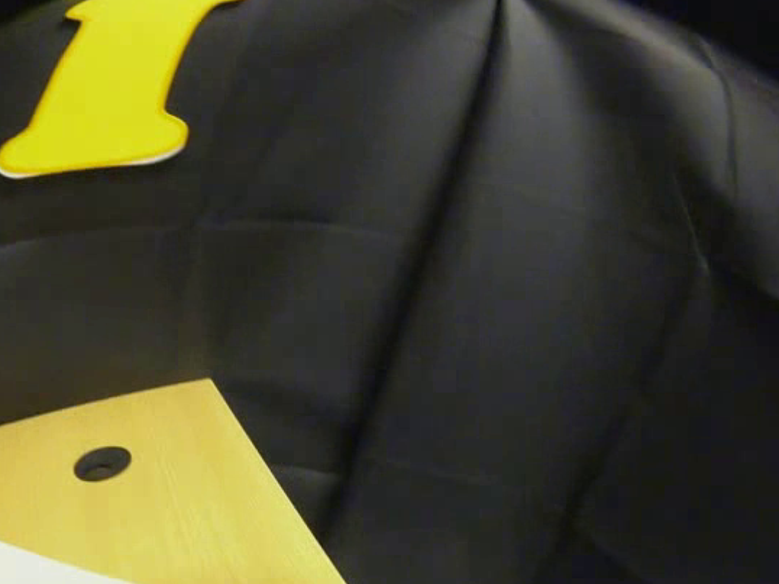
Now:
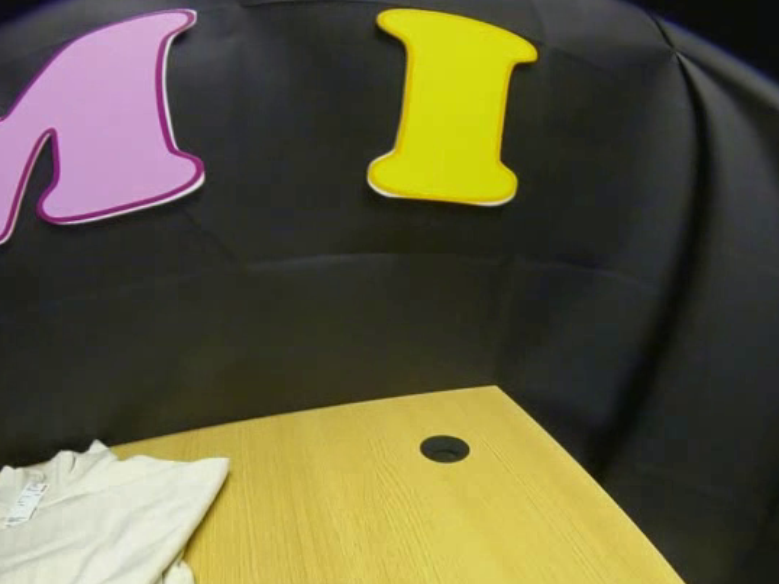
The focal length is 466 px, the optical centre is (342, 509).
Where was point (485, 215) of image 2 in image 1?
[151, 176]
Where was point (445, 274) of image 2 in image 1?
[98, 253]
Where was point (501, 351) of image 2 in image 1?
[192, 335]
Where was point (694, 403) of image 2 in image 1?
[455, 375]
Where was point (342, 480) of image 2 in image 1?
out of view
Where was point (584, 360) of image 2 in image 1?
[307, 336]
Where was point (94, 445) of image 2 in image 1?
out of view
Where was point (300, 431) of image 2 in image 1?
out of view
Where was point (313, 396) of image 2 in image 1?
out of view
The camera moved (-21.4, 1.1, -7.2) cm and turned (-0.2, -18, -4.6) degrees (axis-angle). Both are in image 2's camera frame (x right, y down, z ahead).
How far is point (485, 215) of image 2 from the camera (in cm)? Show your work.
In image 1: (151, 176)
Lens distortion: too large to triangulate
Estimated depth: about 40.8 cm
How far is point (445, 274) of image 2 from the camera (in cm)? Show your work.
In image 1: (98, 253)
Lens distortion: too large to triangulate
Estimated depth: about 46.5 cm
